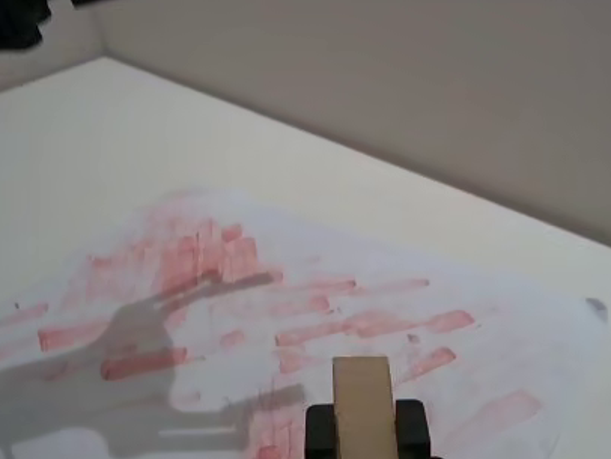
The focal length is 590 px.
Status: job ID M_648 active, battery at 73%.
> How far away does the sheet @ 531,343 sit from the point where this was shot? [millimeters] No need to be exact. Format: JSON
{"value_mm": 266}
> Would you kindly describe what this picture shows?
A robot gripper holds a tan block-like object over a white sheet covered in red streaks, with a shadow falling across it and a plain wall behind.
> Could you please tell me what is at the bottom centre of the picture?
It is a tan, block-like object with a flat rectangular face, held between black gripper jaws.
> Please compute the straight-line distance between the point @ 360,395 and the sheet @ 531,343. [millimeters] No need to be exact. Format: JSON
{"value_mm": 134}
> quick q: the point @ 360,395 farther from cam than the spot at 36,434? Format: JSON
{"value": false}
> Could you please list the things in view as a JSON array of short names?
["white sheet with red streaks", "tan block-like object", "black gripper jaws", "pale tabletop", "wall", "grey shadow"]
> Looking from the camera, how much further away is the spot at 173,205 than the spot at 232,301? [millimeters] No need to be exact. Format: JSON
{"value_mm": 88}
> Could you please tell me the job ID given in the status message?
The job ID is M_648.
